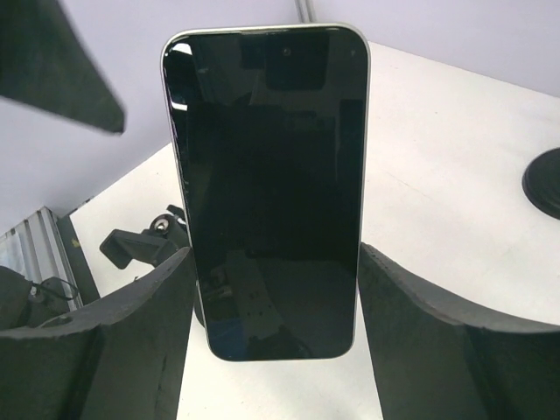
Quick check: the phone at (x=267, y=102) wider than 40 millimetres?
Yes.
